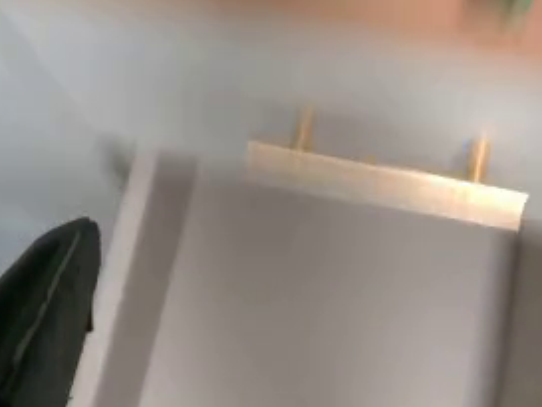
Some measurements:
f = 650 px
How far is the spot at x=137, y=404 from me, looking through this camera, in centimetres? Close to 58.2cm.
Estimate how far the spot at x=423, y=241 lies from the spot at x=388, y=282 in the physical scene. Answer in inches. approx 2.0in
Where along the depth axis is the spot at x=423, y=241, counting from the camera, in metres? Maybe 0.581m.
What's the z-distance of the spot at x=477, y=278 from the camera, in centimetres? Looks like 57.2cm.
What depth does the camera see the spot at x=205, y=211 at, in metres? It's 0.610m away.
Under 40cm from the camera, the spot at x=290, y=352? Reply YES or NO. NO
